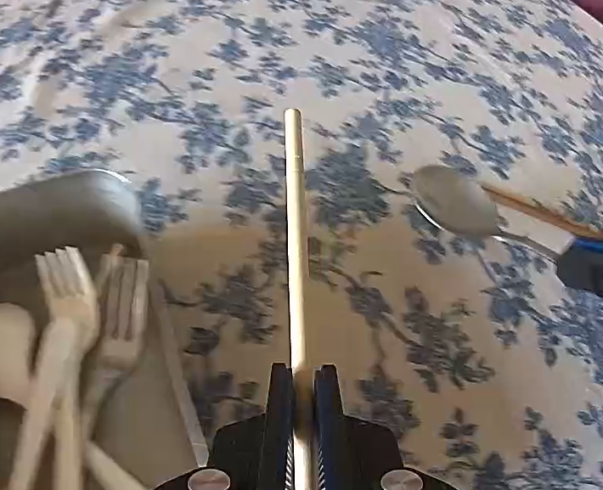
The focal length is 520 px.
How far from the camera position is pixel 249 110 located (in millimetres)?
355

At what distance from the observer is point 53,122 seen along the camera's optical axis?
1.112ft

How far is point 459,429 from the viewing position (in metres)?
0.22

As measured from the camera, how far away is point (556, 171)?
1.098ft

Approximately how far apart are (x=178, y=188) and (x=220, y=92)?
0.10m

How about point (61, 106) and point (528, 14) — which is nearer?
point (61, 106)

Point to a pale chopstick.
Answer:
[297, 250]

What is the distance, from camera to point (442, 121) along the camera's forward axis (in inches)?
14.23

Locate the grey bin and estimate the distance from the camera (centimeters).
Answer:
[25,216], 23.3 centimeters

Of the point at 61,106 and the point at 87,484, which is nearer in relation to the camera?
the point at 87,484

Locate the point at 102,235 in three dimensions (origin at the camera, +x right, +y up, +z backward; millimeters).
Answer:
(-102, 5, -255)

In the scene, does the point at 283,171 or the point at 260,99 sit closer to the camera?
the point at 283,171

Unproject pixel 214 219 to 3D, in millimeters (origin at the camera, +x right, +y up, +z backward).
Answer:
(-48, 14, -289)

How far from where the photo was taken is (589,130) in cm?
37.4

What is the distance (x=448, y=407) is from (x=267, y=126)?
0.22 meters

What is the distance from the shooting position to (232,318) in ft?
0.81

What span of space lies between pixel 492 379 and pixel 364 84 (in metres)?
0.24

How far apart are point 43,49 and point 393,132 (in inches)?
12.67

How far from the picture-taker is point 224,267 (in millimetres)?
268
